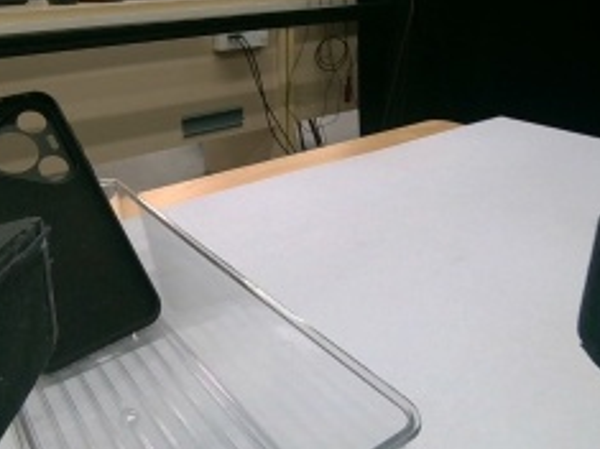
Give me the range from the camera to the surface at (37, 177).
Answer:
around 317 mm
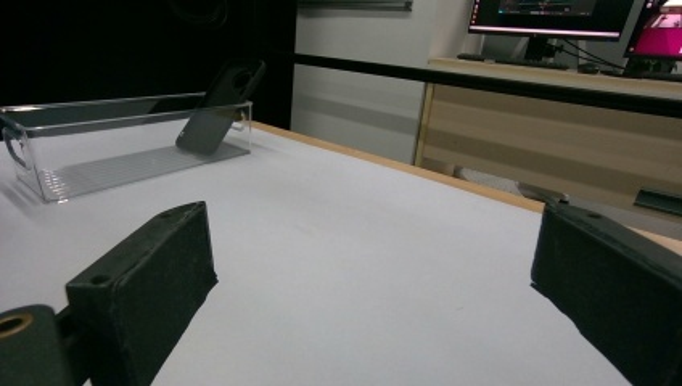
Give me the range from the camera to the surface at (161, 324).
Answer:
around 69 mm
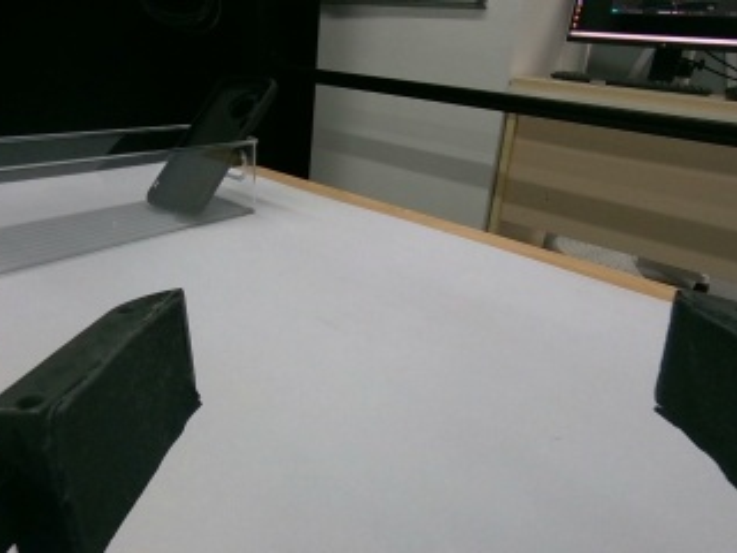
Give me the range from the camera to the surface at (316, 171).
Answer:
around 1946 mm
